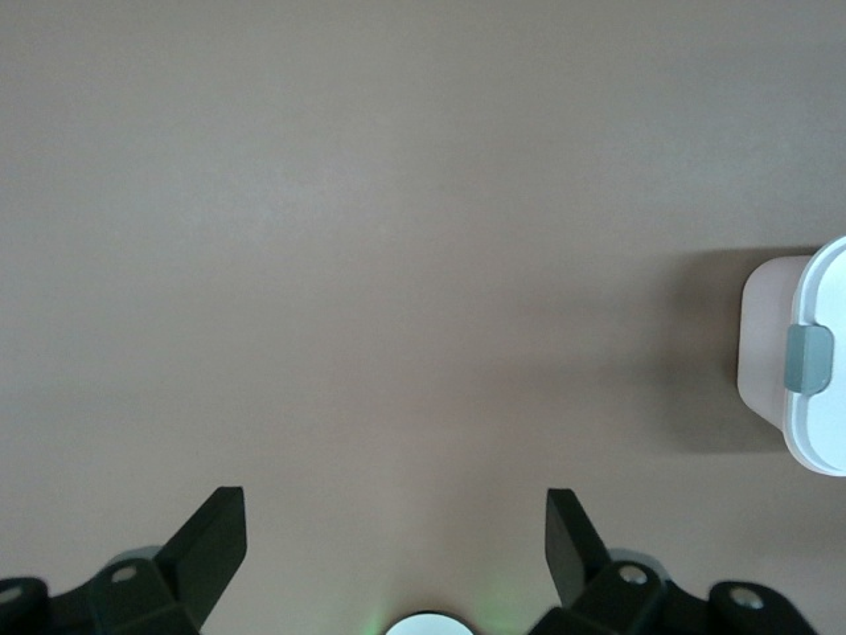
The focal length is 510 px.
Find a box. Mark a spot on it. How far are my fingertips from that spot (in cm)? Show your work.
Where the fingertips would meet: at (395, 517), depth ≈ 16.4 cm
Box: at (807, 357), depth ≈ 47.5 cm
Forward = object depth - fingertip depth = 47.5 - 16.4 = 31.1 cm
Right of the fingertips ≈ 36.6 cm
Down from the fingertips ≈ -3.0 cm
Distance = √(forward² + right² + down²) = √(31.1² + 36.6² + (-3.0)²) = 48.1 cm
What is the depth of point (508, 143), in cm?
60.5
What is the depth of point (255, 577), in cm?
70.8
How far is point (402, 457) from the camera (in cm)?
67.4
